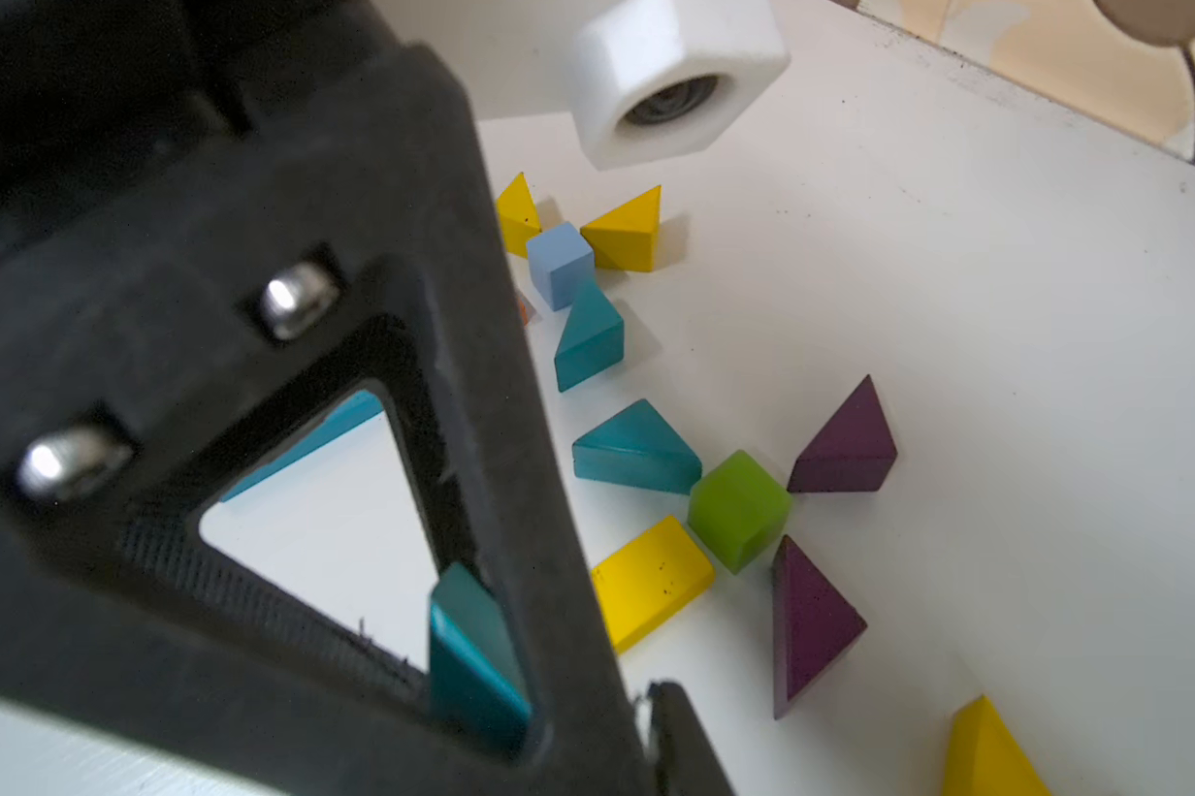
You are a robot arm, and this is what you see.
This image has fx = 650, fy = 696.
<question>How wide should I open the fingers to get around the green cube at (740,503) (cm)? Roughly is fine.</question>
<answer>Approximately 4 cm</answer>
<question>Camera-to-green cube at (740,503) range (cm)? Roughly is fine.</question>
<answer>Approximately 27 cm</answer>
